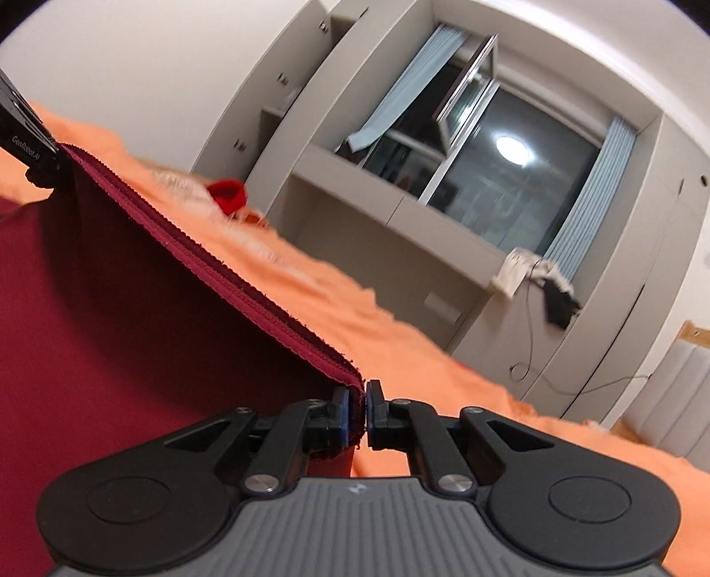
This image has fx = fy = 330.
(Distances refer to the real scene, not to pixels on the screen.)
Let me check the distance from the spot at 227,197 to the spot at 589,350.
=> 194 centimeters
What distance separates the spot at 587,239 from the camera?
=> 179 centimeters
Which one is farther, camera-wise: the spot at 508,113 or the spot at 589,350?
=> the spot at 508,113
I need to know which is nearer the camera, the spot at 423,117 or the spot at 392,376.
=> the spot at 392,376
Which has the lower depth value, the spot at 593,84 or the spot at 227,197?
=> the spot at 227,197
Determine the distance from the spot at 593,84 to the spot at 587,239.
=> 123 centimeters
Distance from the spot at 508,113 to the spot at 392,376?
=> 274 centimeters
